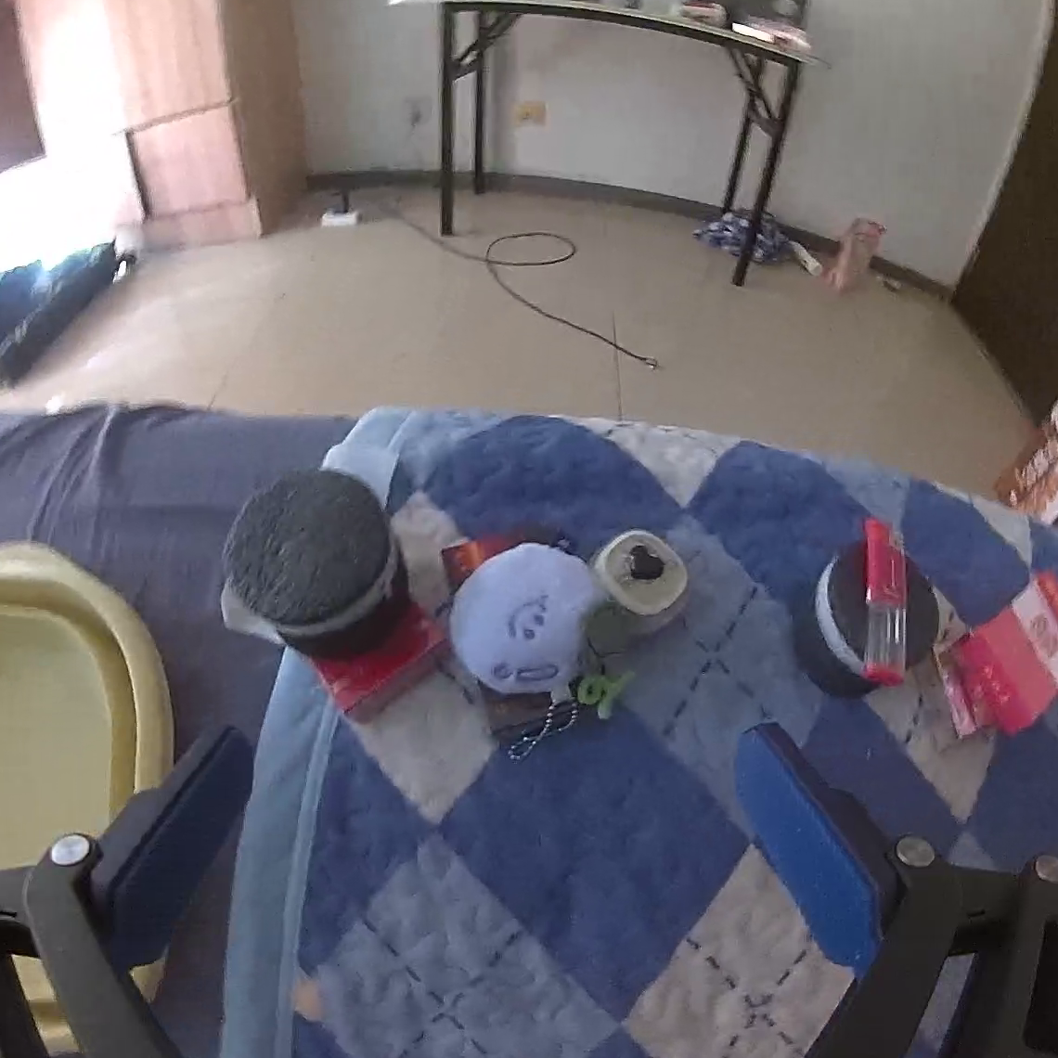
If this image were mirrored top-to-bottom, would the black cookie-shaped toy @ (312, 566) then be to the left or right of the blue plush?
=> Left
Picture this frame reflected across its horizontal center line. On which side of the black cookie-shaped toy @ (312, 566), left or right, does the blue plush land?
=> Right
